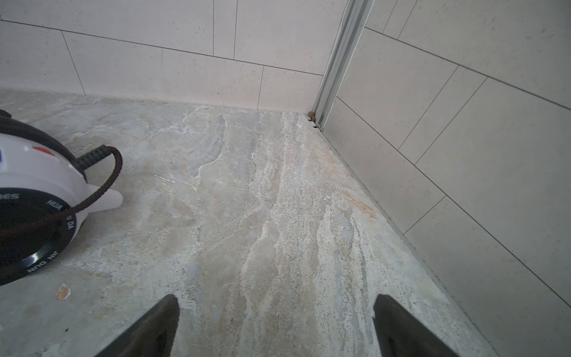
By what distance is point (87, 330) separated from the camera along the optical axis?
0.135 m

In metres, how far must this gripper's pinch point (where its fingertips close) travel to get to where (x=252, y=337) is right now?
0.082

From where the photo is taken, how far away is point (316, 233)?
23.6cm

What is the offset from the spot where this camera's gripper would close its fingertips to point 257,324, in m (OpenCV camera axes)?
(-0.013, 0.049, 0.066)

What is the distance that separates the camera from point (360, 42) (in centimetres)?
38.4

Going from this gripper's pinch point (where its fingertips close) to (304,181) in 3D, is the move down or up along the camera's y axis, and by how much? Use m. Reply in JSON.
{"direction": "up", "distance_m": 0.065}

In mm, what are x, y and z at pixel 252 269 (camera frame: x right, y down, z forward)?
(-21, 69, 190)

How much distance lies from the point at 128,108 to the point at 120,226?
0.223 meters

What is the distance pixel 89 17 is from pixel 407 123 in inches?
19.51

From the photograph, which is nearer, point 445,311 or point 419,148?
point 445,311

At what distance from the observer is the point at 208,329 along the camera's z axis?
5.95 inches

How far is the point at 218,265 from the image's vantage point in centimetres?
18.5

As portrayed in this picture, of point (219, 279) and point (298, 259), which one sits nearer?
point (219, 279)

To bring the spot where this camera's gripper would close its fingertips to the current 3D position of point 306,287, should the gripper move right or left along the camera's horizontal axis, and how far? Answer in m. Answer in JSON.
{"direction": "right", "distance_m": 0.031}

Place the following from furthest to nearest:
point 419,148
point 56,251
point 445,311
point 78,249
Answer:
point 419,148, point 445,311, point 78,249, point 56,251

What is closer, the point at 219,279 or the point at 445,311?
the point at 219,279

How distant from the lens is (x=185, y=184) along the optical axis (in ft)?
0.793

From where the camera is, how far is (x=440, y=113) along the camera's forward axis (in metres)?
0.272

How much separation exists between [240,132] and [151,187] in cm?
17.1

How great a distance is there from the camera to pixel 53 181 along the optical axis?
0.128m

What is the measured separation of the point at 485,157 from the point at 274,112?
0.340 metres

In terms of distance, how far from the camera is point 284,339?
15.8cm

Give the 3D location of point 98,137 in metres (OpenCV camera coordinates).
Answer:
(-0.230, -0.067, 0.262)

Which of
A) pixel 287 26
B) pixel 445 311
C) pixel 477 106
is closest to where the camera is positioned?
pixel 445 311

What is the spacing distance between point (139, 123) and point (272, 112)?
242 mm

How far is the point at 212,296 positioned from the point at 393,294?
0.178m

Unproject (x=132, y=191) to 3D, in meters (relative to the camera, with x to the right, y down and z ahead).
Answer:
(-0.155, -0.001, 0.218)
